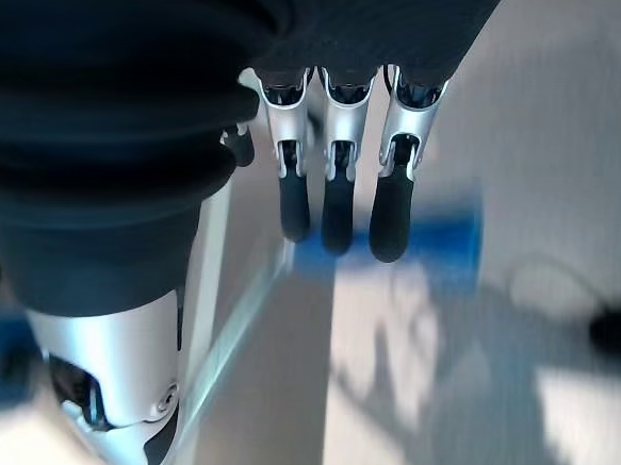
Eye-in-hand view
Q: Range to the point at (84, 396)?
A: roughly 91 mm
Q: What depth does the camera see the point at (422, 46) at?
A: roughly 86 mm
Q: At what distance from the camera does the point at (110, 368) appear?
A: roughly 89 mm
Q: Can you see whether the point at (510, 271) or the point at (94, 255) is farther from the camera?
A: the point at (510, 271)
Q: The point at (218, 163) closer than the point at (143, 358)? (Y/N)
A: Y
